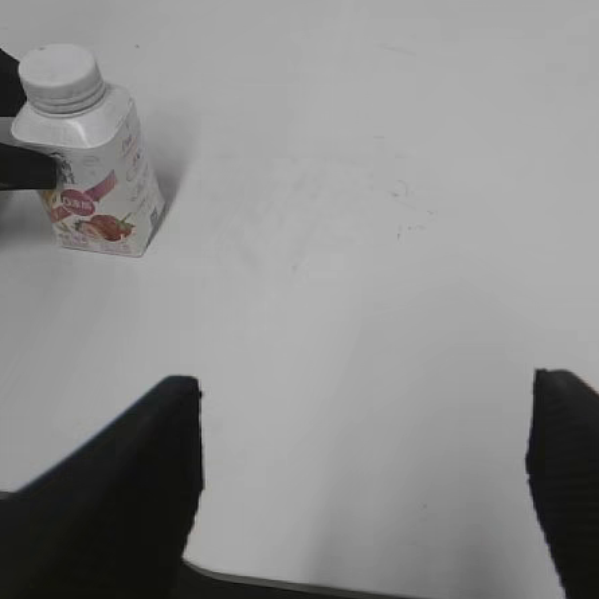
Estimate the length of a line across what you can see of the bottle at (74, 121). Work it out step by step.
Physical size ≈ 13.0 cm
Opposite edges: (51, 45), (115, 255)
Size in the image = √((115 - 51)² + (255 - 45)²) = 220 px
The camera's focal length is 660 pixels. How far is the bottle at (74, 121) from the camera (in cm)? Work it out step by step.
Depth = focal length × physical size / size in the image = 660 × 13.0 / 220 = 39.0 cm
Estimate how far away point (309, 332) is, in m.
0.406
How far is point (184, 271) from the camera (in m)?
0.429
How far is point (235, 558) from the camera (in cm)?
32.6
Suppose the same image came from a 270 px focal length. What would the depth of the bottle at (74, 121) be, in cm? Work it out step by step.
Depth = focal length × physical size / size in the image = 270 × 13.0 / 220 = 16.0 cm
